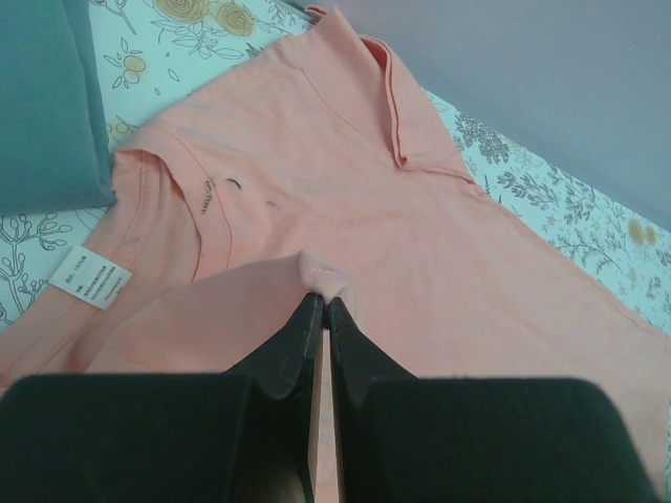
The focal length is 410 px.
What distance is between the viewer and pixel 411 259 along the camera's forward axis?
350mm

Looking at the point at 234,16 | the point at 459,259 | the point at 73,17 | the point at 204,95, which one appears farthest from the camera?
the point at 459,259

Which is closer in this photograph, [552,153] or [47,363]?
[47,363]

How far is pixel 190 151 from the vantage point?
0.865 ft

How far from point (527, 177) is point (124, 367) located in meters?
0.432

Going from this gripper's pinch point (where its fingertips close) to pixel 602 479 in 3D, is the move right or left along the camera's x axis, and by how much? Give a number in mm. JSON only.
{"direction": "right", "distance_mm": 21}

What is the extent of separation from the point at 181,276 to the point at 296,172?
0.114m

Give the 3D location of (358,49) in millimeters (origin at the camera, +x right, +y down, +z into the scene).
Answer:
(25, -167, 332)

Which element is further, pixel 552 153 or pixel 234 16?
pixel 552 153

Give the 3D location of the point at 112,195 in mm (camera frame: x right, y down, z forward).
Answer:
(-124, -35, 237)

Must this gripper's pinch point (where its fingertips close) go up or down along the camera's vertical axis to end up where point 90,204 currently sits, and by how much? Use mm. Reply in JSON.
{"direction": "up", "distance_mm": 46}

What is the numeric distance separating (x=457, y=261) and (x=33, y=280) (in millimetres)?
320

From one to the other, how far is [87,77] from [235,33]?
4.70 inches

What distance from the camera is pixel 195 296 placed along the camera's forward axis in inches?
8.62

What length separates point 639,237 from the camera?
55.8 centimetres

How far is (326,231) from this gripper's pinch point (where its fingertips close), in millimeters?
168

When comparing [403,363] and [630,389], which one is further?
[630,389]

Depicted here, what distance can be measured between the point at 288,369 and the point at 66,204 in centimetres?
20.0

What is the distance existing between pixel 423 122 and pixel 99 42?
0.824ft

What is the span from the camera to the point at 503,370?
0.383m

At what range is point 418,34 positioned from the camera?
13.92 inches

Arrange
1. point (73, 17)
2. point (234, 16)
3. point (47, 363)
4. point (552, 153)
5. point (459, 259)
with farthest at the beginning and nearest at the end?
point (552, 153), point (459, 259), point (234, 16), point (73, 17), point (47, 363)

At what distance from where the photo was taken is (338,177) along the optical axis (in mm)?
327

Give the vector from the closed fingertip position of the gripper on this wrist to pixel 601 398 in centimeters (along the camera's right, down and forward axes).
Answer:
(2.4, -0.6, -11.6)

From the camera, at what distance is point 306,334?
0.102m

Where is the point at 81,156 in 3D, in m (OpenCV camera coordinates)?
(-0.129, -0.052, 0.213)

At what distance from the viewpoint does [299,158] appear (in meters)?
0.313
